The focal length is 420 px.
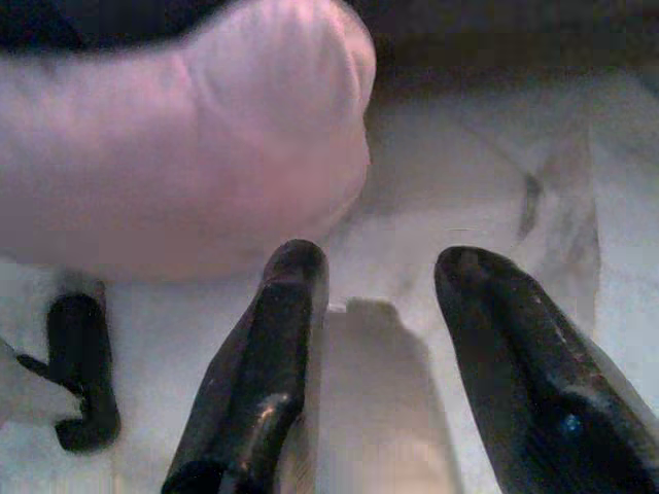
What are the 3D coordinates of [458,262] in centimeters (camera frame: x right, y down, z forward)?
(2.8, 0.4, 8.9)

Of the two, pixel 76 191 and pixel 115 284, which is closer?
pixel 76 191

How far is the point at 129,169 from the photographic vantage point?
28.0 cm

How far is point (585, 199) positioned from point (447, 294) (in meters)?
0.66

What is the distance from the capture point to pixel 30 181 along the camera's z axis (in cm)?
27.9

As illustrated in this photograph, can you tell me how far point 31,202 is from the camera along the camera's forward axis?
29.2 centimetres

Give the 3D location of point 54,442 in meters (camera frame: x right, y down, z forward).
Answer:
(-0.358, 0.257, 0.537)

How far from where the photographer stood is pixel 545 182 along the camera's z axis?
0.63m

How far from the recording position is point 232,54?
24.7cm

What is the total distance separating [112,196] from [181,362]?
346 mm

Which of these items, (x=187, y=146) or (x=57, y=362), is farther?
(x=57, y=362)

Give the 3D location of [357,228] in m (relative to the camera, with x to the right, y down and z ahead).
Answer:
(0.041, -0.022, 0.596)

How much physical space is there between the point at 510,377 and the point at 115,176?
11.30 inches

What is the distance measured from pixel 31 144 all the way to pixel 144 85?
84 mm

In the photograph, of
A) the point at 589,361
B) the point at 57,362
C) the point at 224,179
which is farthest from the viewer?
the point at 57,362

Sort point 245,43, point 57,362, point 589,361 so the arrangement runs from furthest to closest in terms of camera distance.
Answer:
point 57,362 > point 245,43 > point 589,361

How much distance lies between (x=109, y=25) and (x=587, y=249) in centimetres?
64.7

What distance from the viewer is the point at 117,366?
575mm

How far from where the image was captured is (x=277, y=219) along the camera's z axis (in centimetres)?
41.0

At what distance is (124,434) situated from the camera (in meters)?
0.55

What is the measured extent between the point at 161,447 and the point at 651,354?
2.254 feet

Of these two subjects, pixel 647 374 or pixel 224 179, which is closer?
pixel 224 179

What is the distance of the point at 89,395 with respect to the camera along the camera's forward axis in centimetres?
51.7
